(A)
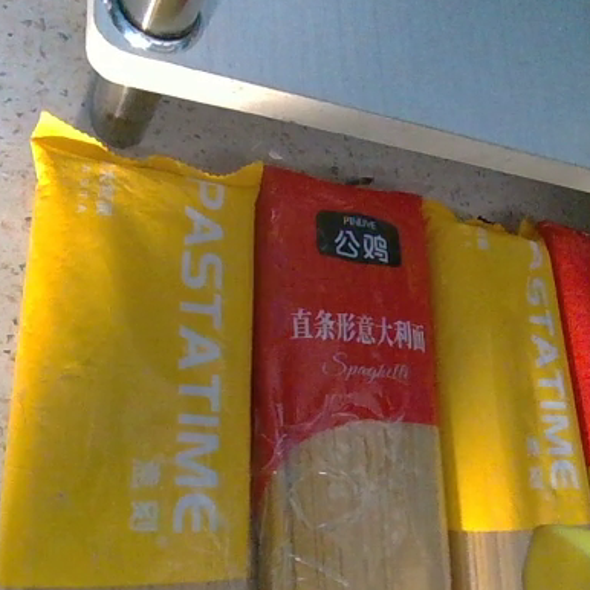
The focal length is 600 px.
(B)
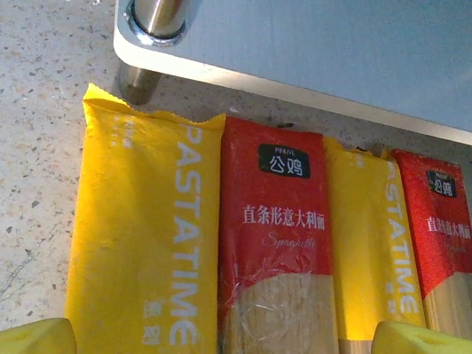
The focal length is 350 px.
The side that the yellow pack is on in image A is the left.
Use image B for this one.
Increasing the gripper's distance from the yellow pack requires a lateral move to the right.
